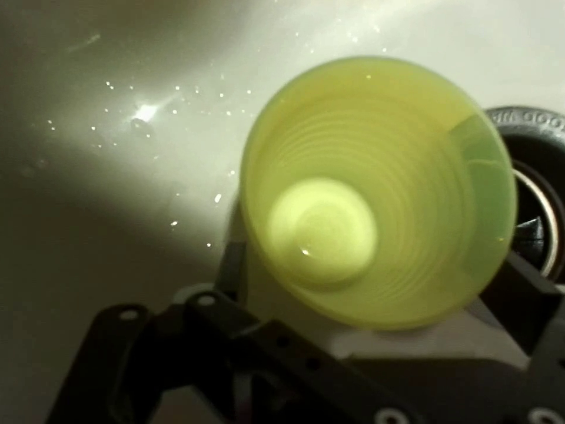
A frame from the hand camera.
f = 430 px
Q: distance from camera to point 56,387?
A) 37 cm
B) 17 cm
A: B
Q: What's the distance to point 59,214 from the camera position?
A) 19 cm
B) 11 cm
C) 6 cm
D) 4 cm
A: A
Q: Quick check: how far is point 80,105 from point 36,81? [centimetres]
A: 2 cm.
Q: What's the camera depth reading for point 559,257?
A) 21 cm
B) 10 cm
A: A
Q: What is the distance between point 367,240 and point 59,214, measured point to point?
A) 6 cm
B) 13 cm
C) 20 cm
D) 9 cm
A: B
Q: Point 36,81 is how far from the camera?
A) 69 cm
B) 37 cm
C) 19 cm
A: C
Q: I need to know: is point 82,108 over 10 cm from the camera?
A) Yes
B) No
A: A
